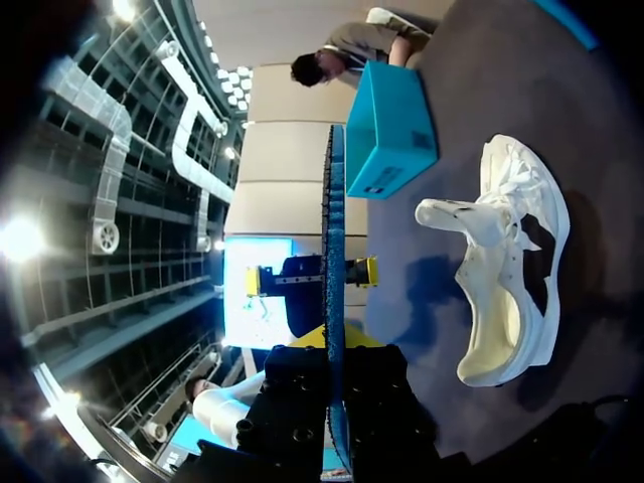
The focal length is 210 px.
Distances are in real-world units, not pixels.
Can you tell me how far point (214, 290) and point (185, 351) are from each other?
2.208m

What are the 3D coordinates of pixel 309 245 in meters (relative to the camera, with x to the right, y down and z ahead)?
(-0.252, -0.023, 1.966)

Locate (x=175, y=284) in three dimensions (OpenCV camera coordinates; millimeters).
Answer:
(-4457, 1019, 4581)

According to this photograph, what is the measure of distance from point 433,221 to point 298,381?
169 millimetres

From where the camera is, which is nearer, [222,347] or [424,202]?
[424,202]

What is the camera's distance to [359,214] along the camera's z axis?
2107 millimetres

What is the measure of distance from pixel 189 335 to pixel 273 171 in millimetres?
5589

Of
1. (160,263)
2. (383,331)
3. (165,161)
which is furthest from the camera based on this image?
(160,263)

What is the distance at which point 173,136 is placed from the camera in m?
3.252

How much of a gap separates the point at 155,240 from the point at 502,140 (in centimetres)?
586.2

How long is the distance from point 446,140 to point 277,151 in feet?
7.264

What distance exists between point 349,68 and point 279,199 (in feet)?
4.794

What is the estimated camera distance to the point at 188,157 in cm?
385.6

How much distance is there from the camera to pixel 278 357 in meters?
0.067

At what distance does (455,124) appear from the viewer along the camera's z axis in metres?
0.314

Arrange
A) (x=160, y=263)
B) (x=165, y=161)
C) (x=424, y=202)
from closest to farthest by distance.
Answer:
(x=424, y=202) → (x=165, y=161) → (x=160, y=263)

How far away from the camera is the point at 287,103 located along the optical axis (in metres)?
2.120

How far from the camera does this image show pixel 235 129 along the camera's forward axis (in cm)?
517.0

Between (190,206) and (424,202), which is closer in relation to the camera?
(424,202)

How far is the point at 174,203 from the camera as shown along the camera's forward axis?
432.7 cm

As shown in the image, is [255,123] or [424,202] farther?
[255,123]

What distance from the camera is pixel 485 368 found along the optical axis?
14.4 cm

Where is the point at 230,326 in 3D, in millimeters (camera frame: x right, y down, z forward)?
(-984, 738, 1708)
